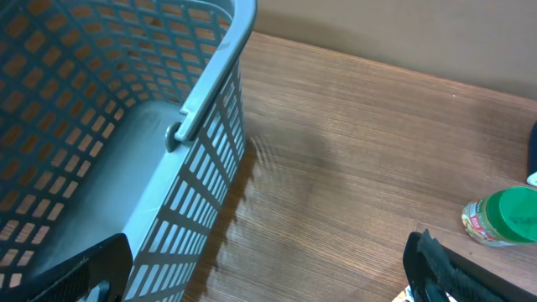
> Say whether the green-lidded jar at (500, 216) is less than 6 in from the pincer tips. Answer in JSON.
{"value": false}
